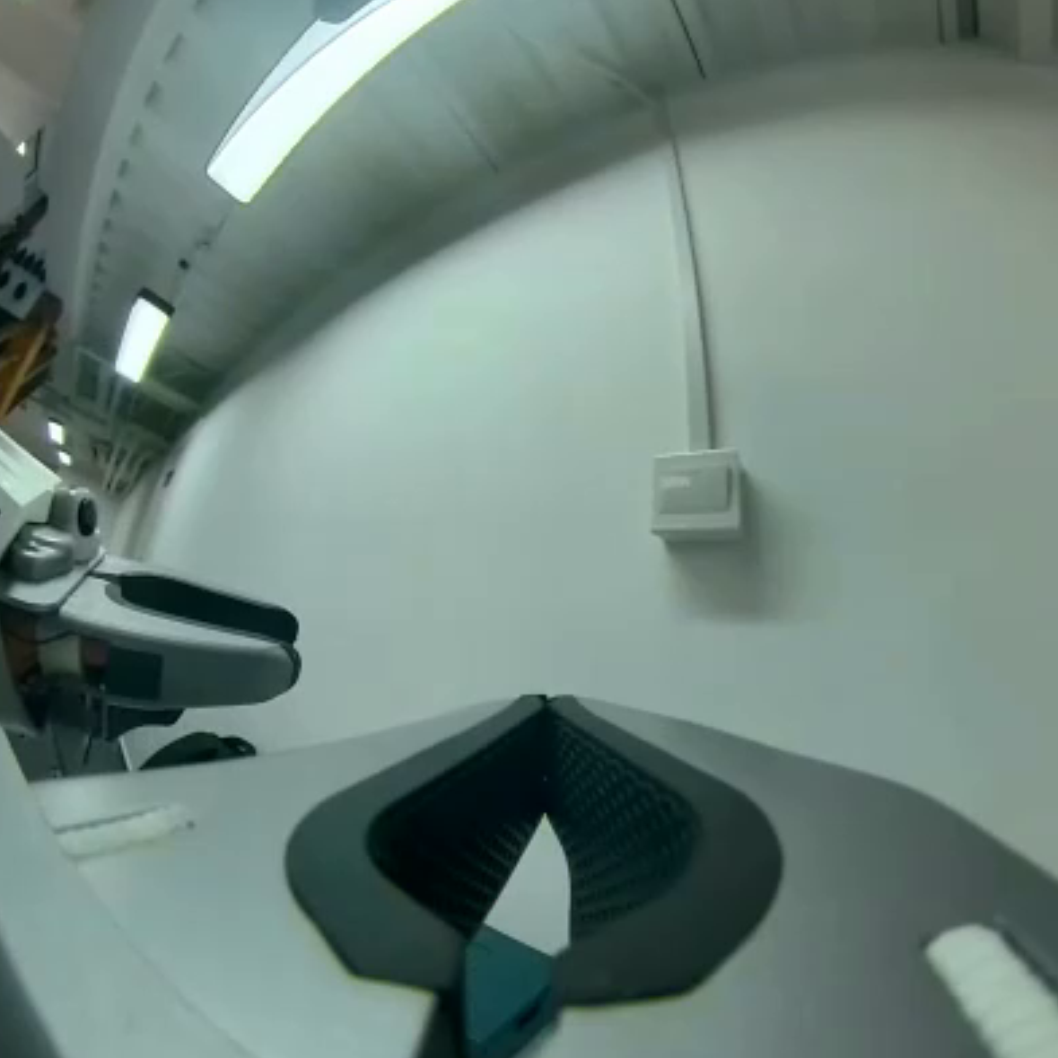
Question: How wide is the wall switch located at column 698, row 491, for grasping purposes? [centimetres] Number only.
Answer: 8.1

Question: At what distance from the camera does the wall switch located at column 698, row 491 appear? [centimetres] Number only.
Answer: 37.1

